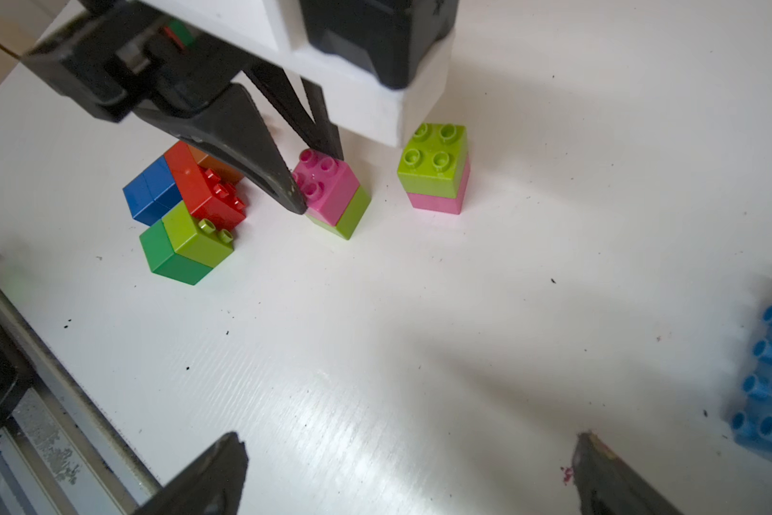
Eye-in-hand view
Move the jaws to point at the lime brick located at column 434, row 158: how far each way, in centimetres? A rough figure will do. Digits only. Use signs: + is right and up. (1, 6)
if the hand moves 6 centimeters straight ahead, does it still fall short of the lime brick located at column 434, row 158 Yes
